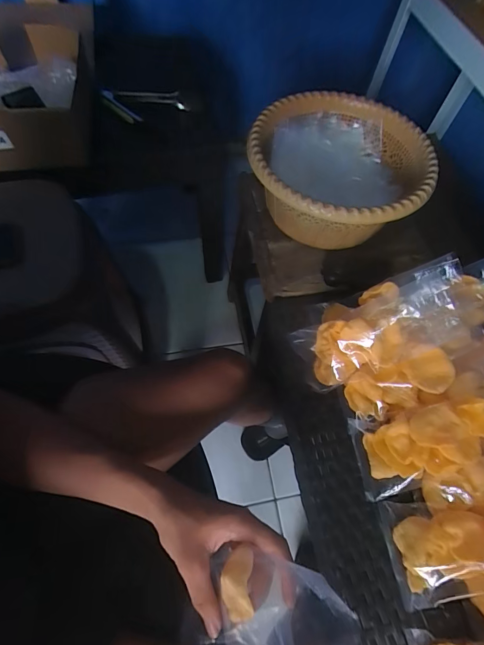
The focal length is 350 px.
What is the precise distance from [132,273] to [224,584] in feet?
2.840

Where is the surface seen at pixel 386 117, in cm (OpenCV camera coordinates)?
(22.8, -32.4, 55.1)

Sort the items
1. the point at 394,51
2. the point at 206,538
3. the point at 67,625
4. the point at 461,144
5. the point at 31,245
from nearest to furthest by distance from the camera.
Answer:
the point at 206,538
the point at 67,625
the point at 31,245
the point at 394,51
the point at 461,144

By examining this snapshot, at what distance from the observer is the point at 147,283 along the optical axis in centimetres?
103.3

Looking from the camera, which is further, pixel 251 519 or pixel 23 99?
pixel 23 99

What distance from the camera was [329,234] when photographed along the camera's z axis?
0.521m

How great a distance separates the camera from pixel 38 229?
22.58 inches

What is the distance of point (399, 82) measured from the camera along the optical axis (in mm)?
974

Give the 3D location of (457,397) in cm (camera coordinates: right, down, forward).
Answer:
(25.0, 8.7, 39.9)

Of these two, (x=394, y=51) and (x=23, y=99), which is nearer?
(x=23, y=99)

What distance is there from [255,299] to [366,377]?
0.678 metres

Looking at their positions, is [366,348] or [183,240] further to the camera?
[183,240]

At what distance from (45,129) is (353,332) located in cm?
55.6

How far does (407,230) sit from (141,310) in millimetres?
770

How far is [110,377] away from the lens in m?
0.440

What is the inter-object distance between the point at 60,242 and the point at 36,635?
20.12 inches

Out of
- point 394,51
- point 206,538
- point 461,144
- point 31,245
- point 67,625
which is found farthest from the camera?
point 461,144

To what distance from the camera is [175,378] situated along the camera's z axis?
433 mm

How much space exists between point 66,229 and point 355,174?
0.487 meters

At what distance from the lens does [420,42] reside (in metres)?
0.896

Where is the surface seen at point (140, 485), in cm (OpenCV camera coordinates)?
(-9.9, 16.0, 33.8)

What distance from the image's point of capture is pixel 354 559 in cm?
37.0

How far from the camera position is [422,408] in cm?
40.0
